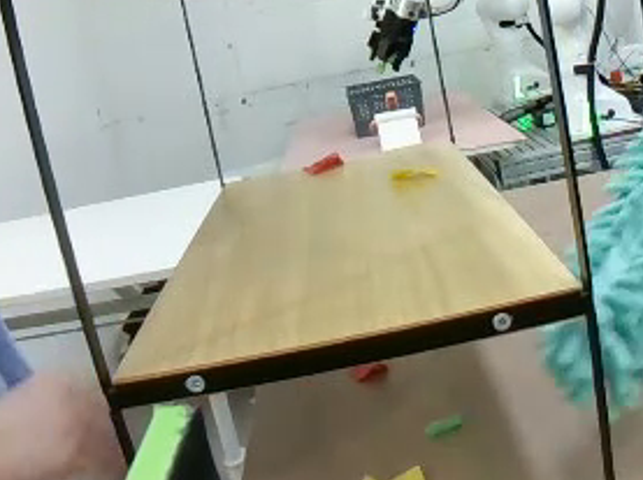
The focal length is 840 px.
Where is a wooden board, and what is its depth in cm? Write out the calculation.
Pixel: (347, 267)
Endpoints: (157, 300), (528, 226)
Size in the image = √((528 − 157)² + (300 − 226)²) = 378 px
True size ≈ 19.4 cm
Distance from the camera = focal length × true size ÷ size in the image = 840 × 19.4 ÷ 378 = 43.1 cm
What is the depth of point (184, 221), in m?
1.371
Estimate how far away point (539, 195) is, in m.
1.080
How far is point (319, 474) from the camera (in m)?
0.523
